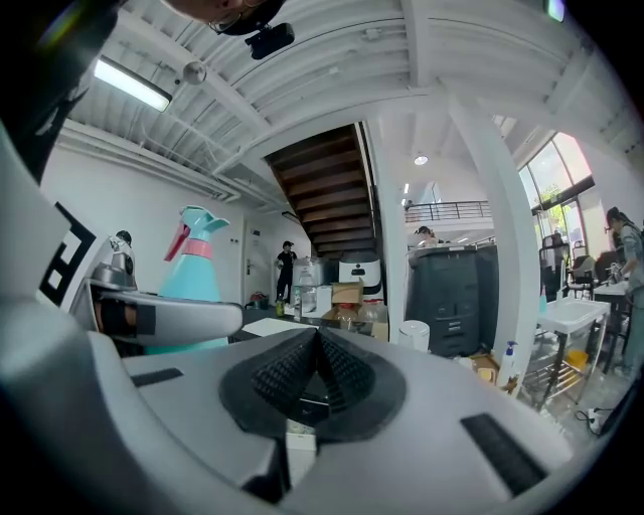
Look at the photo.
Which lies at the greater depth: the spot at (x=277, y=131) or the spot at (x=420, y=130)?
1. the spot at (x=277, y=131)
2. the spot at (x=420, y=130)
2
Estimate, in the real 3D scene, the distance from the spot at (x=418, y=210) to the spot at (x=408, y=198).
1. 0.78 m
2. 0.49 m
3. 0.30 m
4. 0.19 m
1
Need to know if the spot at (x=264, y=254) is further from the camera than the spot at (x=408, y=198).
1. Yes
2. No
2
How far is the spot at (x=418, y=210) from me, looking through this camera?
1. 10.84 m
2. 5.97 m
2
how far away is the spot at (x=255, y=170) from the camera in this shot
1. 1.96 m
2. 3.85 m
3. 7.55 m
1
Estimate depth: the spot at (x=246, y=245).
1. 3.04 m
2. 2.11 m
1
